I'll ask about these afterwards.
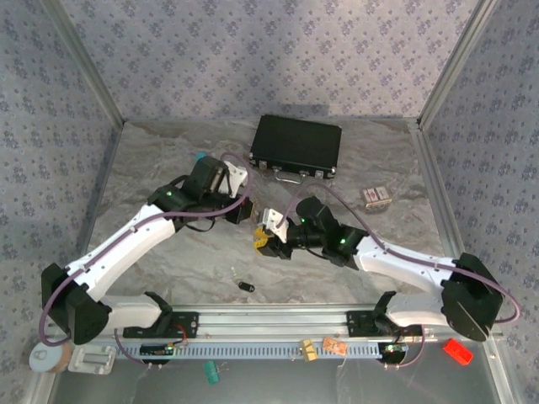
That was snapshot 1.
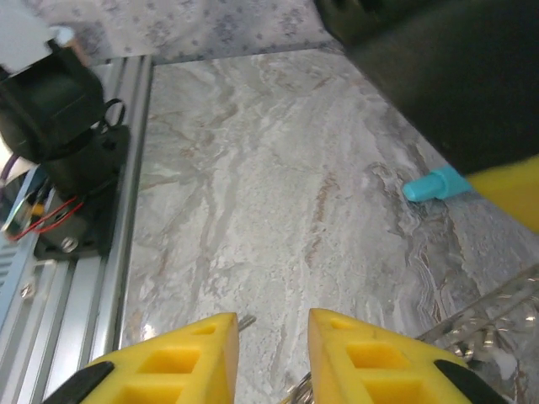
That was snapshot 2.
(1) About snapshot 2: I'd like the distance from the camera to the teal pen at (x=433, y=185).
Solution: 33.0 cm, roughly.
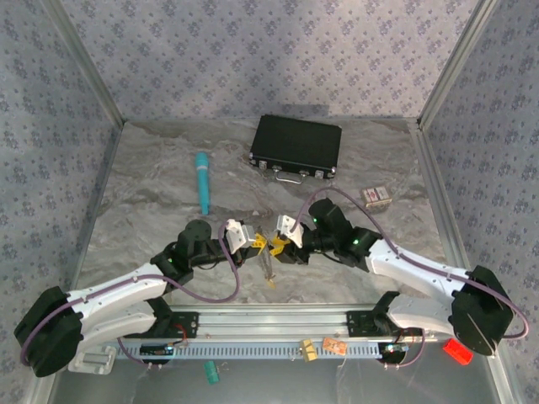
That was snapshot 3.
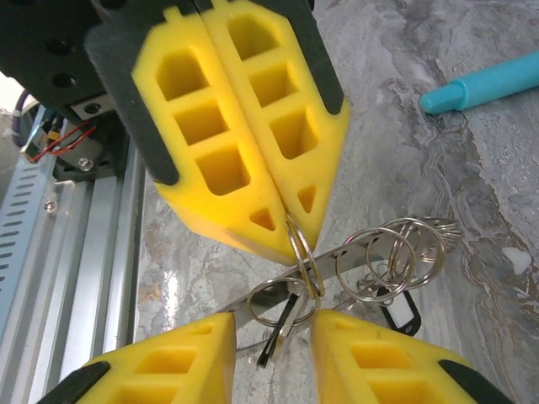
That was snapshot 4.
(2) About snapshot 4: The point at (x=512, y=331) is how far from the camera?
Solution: Around 21.9 cm.
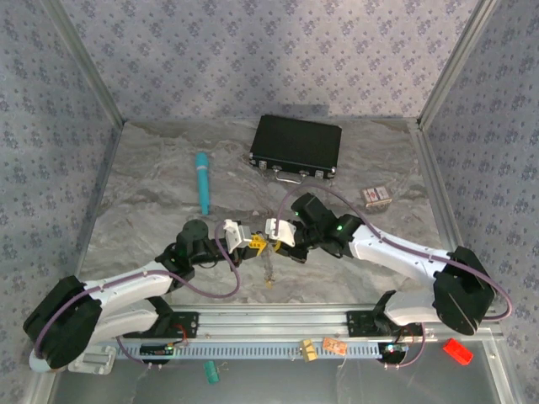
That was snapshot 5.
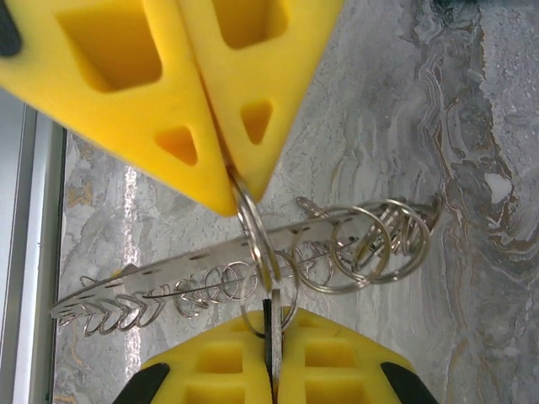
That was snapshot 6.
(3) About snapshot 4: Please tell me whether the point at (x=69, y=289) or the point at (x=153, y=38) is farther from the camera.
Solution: The point at (x=69, y=289).
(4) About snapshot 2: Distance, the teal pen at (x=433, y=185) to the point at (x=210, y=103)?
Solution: Around 31.8 cm, point to point.
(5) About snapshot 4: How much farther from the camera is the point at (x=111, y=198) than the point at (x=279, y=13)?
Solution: Approximately 22.9 cm.
